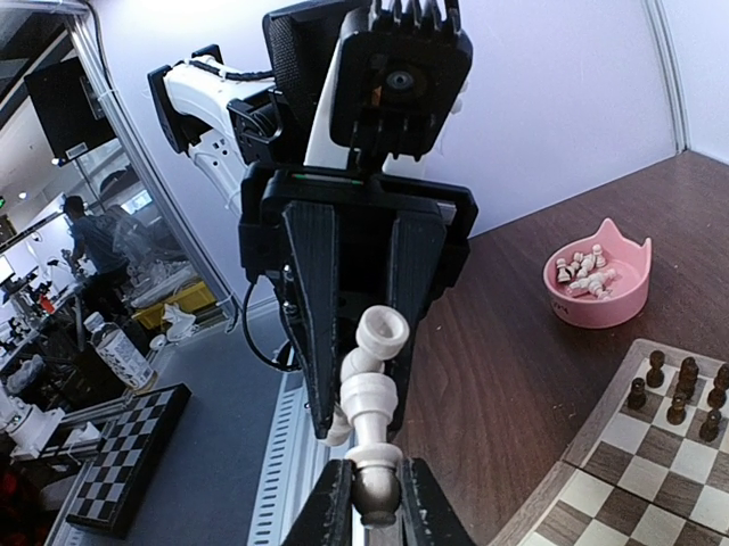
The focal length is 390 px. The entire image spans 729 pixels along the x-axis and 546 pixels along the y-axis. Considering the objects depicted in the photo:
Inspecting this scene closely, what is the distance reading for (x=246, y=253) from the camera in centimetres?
17.3

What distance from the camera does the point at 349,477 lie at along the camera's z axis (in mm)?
83

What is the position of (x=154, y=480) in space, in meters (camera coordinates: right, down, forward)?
(-0.303, 0.296, 0.429)

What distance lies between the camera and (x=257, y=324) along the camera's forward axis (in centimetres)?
70.2

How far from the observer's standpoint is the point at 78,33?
49.2cm

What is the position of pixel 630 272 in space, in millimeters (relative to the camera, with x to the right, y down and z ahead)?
(308, 3, 386)

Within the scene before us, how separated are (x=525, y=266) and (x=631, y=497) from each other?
362 mm

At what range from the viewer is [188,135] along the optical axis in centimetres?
41.6

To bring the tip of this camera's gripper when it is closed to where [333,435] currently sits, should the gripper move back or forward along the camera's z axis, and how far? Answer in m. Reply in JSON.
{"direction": "forward", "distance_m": 0.024}

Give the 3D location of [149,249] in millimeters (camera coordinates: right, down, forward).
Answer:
(-566, -51, 884)

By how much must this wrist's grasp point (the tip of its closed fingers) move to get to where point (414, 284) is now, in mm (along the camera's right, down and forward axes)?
(13, -49, 40)

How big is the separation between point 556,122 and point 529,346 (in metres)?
0.45

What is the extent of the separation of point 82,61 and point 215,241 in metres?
0.46

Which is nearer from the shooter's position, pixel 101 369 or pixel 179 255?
pixel 179 255

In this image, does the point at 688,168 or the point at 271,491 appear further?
the point at 688,168

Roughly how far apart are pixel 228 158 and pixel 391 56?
0.39 metres

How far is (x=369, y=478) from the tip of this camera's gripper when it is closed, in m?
0.01

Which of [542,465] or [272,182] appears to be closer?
[272,182]

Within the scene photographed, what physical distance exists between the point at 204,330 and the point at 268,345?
25.8 centimetres

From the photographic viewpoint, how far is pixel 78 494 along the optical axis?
407 millimetres

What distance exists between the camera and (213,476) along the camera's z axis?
40.5 centimetres

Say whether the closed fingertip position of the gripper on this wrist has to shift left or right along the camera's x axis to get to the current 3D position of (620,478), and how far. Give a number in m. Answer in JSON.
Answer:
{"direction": "right", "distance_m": 0.176}

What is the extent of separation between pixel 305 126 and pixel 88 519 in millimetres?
572

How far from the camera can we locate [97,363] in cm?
231.0

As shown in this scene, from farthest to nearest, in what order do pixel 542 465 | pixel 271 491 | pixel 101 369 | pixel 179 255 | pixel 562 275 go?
1. pixel 101 369
2. pixel 179 255
3. pixel 562 275
4. pixel 271 491
5. pixel 542 465

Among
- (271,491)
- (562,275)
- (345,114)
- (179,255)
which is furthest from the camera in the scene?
(179,255)

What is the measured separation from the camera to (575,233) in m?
0.52
